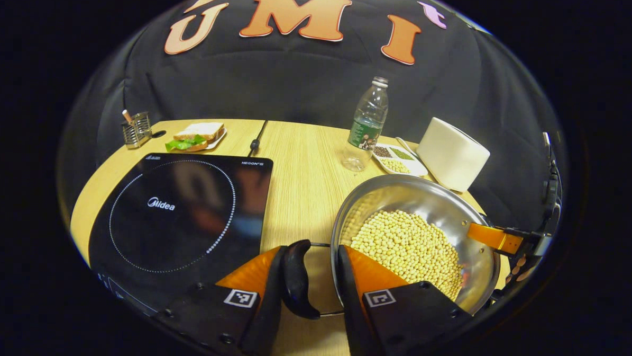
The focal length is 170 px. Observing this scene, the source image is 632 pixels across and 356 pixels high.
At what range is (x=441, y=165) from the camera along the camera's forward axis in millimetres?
354

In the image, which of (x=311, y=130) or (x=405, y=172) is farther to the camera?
(x=311, y=130)

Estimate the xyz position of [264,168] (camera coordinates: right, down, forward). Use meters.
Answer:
(-0.076, -0.015, 0.240)

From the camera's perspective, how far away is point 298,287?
0.092 metres

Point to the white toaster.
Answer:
(455, 153)

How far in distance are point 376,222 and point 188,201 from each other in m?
0.255

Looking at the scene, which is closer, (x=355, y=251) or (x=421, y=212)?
(x=355, y=251)

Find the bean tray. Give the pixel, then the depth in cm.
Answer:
(399, 161), 39.6 cm

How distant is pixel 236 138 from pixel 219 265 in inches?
15.13

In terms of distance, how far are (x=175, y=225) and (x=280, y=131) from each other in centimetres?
42.3

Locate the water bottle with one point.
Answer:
[366,126]

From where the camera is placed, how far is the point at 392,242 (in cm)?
20.5

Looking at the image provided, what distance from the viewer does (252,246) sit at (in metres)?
0.138

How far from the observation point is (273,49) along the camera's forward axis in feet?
1.315

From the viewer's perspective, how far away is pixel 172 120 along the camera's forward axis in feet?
1.571

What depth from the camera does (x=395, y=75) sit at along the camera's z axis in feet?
1.522

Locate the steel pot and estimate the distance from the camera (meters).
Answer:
[420, 206], 0.250 meters

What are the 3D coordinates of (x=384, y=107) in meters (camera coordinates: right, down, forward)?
(0.129, -0.146, 0.270)

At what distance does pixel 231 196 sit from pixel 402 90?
2.175ft

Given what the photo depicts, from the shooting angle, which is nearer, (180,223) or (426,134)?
(180,223)

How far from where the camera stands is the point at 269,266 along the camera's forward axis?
10.8cm

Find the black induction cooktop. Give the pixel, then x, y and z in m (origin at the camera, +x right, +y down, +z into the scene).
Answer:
[182,216], at (-0.146, 0.050, 0.139)
